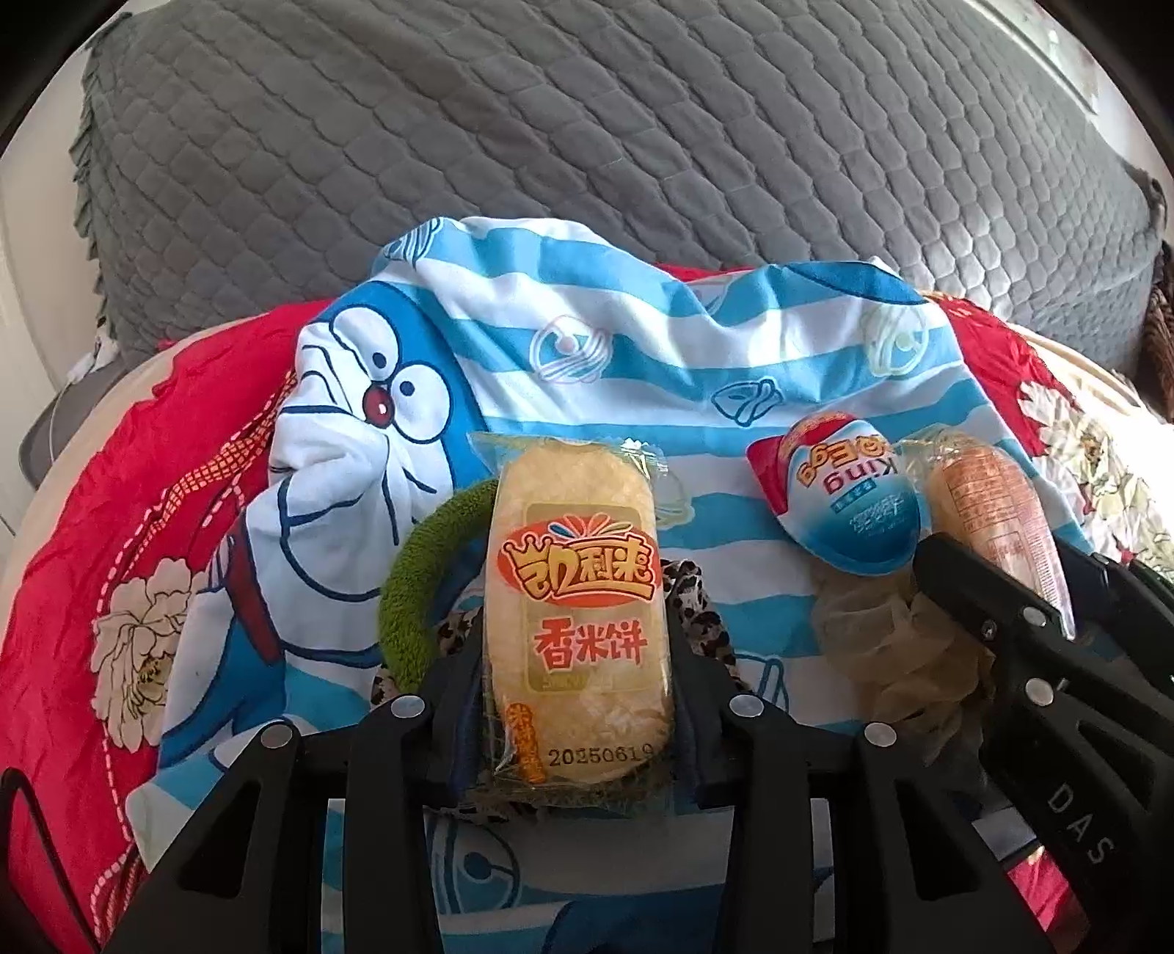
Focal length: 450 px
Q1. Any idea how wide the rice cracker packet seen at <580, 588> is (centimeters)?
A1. Approx. 4.1 cm

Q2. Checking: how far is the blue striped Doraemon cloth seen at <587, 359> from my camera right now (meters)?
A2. Approx. 0.186 m

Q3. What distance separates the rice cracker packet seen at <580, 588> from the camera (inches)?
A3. Approx. 4.0 in

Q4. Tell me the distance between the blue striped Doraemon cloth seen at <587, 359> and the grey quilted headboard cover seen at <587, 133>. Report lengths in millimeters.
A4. Approx. 294 mm

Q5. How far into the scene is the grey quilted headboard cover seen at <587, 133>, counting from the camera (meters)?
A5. Approx. 0.306 m

